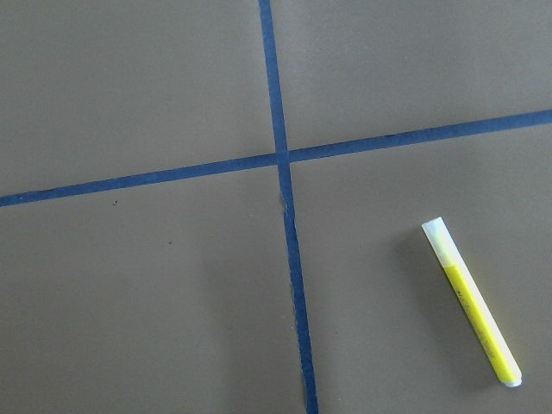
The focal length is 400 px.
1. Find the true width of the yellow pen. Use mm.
16 mm
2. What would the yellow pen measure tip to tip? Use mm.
134 mm
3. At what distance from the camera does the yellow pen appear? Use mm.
294 mm
